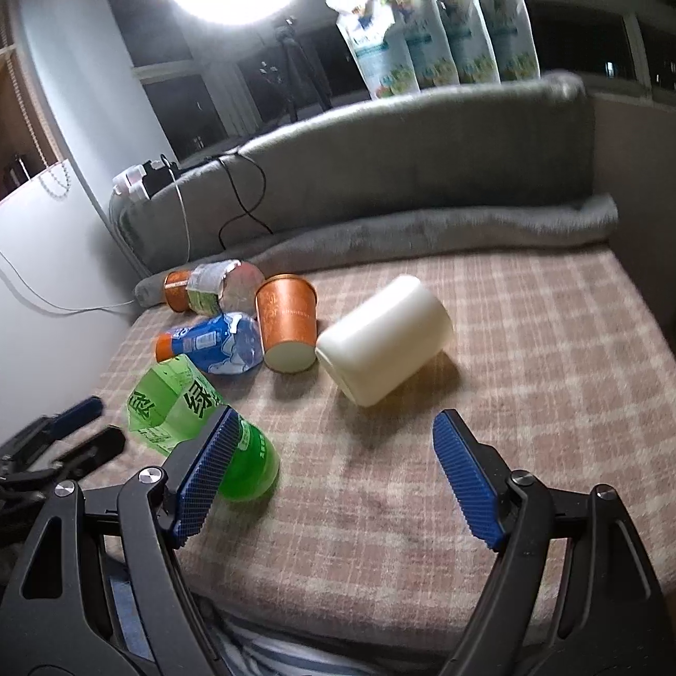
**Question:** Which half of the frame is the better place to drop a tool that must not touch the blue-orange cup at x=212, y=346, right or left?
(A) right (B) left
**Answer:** A

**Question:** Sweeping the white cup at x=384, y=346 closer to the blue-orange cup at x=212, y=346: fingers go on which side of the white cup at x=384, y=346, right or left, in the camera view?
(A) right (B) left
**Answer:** A

